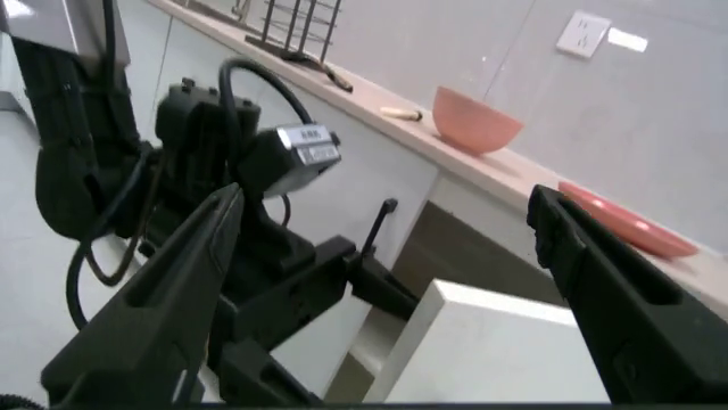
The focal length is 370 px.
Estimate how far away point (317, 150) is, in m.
0.19
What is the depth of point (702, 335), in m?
0.07
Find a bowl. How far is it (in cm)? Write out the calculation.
Position in the image: (476, 129)
Endpoints: (434, 108), (507, 143)
Size in the image = √((507 - 434)² + (143 - 108)²) = 81 px
Real size ≈ 12.2 cm
Depth = focal length × real size / size in the image = 370 × 12.2 / 81 = 55.7 cm
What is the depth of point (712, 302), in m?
0.35
